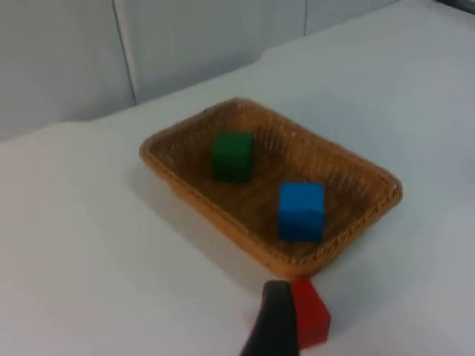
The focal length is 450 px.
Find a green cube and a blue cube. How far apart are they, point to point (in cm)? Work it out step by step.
Green cube: at (233, 159), depth ≈ 57.7 cm
Blue cube: at (302, 199), depth ≈ 50.4 cm
Offset across the image ≈ 9.2 cm
Depth offset = 57.7 − 50.4 = 7.3 cm
Total distance = √(offset across the image² + depth offset²) = √(9.2² + 7.3²) = 11.7 cm
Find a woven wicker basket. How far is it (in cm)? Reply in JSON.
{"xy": [361, 190], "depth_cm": 55.5}
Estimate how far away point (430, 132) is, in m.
0.713
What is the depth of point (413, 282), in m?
0.497
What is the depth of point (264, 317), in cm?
9.4
